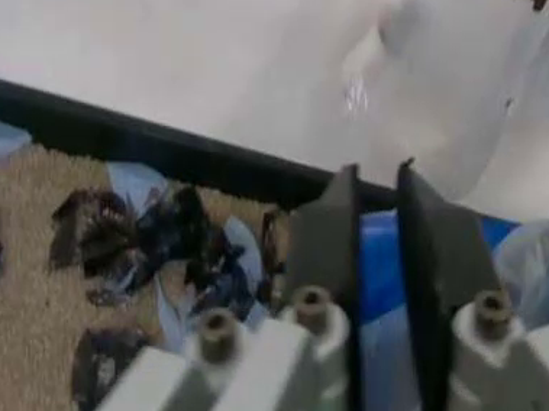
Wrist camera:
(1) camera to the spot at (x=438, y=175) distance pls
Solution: 28.5 cm, roughly.
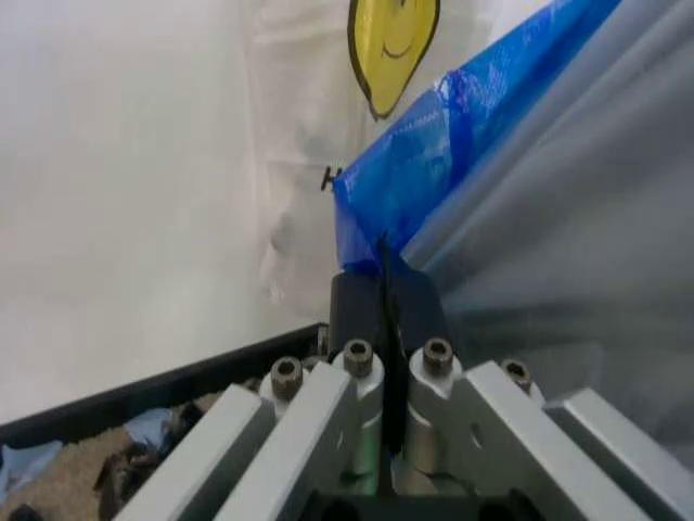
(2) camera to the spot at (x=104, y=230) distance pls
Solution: 32.8 cm, roughly.
